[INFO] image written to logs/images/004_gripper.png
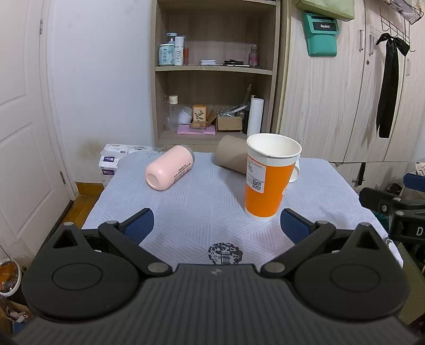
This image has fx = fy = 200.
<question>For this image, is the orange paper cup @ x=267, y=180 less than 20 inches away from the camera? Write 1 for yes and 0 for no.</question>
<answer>1</answer>
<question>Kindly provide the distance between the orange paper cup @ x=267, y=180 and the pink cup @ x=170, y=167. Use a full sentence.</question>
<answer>The distance separating the orange paper cup @ x=267, y=180 and the pink cup @ x=170, y=167 is roughly 7.5 inches.</answer>
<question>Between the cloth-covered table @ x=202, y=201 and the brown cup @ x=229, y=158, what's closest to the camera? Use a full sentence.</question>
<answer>Of the cloth-covered table @ x=202, y=201 and the brown cup @ x=229, y=158, the camera is closer to the cloth-covered table.</answer>
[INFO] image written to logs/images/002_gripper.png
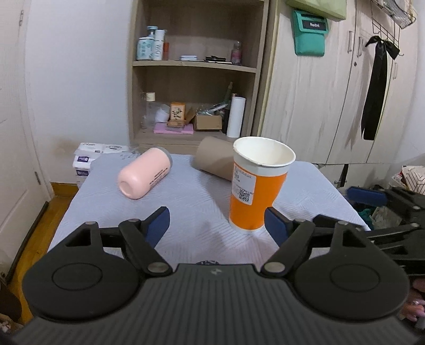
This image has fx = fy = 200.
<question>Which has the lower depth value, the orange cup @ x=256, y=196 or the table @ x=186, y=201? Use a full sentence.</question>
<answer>Of the orange cup @ x=256, y=196 and the table @ x=186, y=201, nearest the camera position is the orange cup.</answer>
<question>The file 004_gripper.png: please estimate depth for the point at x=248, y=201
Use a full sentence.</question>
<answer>The point at x=248, y=201 appears at a camera distance of 12.7 inches.</answer>
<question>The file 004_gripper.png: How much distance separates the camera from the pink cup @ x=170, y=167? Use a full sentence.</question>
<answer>Measured from the camera, the pink cup @ x=170, y=167 is 14.9 inches away.</answer>
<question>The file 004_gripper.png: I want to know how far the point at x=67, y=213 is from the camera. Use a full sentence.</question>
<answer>From where the picture was taken, the point at x=67, y=213 is about 46.2 inches away.</answer>
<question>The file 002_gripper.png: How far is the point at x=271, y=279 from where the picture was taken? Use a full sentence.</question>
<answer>In camera coordinates, the point at x=271, y=279 has a depth of 2.1 inches.</answer>
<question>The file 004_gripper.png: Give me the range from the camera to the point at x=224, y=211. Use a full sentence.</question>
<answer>The distance from the camera to the point at x=224, y=211 is 13.6 inches.</answer>
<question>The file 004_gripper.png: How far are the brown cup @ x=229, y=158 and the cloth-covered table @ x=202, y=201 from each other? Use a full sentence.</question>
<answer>Measured in 3D, the distance from the brown cup @ x=229, y=158 to the cloth-covered table @ x=202, y=201 is 5.0 inches.</answer>
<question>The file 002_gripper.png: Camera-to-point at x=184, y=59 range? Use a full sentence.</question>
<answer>Along the camera's viewing axis, the point at x=184, y=59 is 28.5 inches out.</answer>
